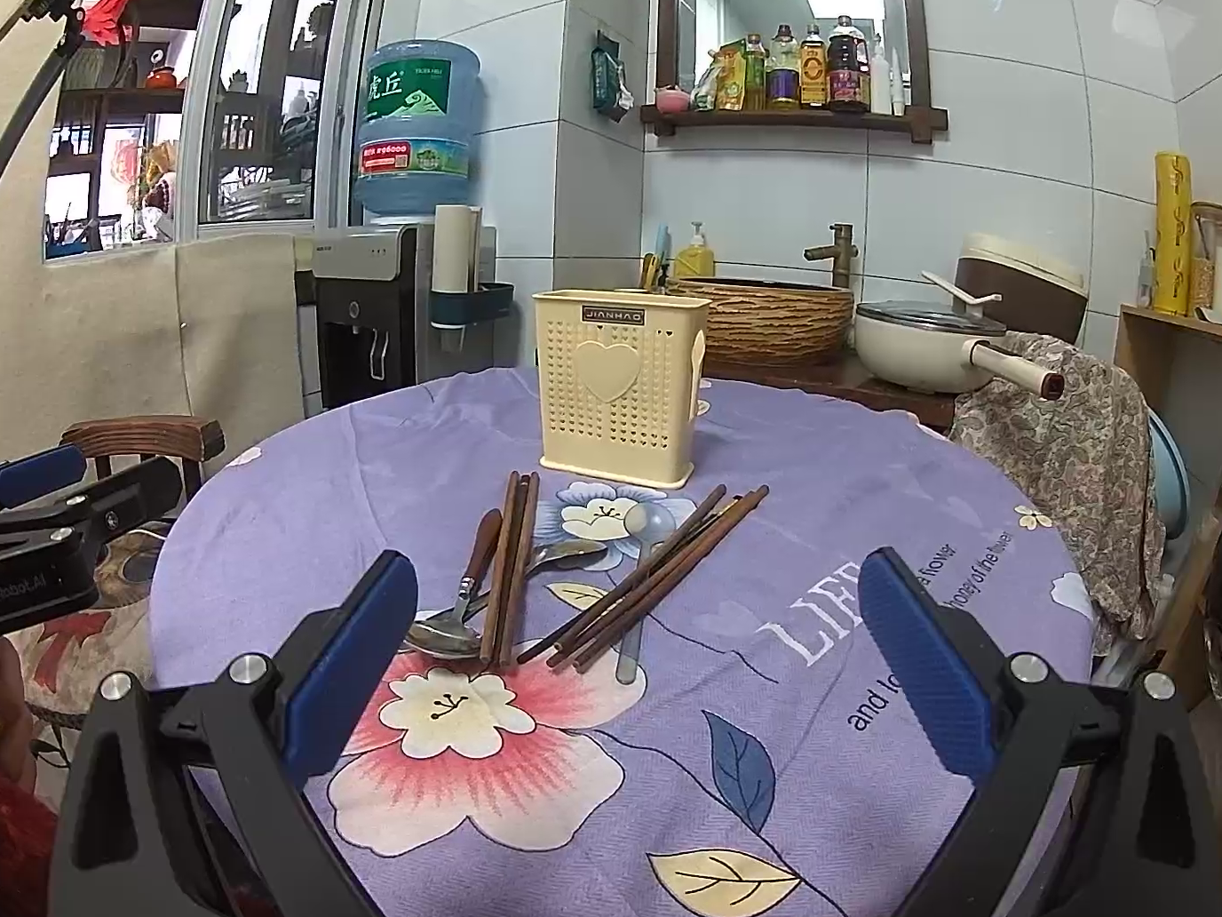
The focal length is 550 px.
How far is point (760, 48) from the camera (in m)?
1.133
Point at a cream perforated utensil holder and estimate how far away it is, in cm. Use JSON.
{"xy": [617, 359], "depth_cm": 44.4}
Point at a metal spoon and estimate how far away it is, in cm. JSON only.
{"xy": [652, 523], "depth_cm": 39.5}
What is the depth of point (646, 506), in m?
0.421
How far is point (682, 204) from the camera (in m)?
1.389
